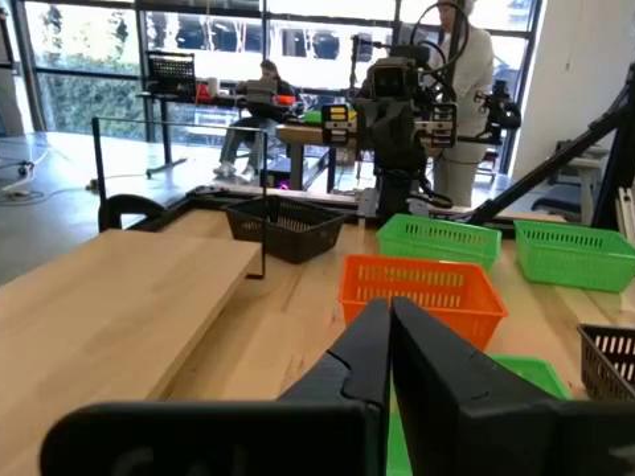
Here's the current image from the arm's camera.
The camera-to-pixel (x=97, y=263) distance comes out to 0.5 metres.
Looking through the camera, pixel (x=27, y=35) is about 3.8 metres away.
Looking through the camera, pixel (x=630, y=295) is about 0.5 metres away.
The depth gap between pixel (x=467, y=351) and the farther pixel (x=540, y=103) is 4.1 metres.
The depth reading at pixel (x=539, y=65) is 4.0 metres.
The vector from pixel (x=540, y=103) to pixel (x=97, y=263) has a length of 4.6 metres.
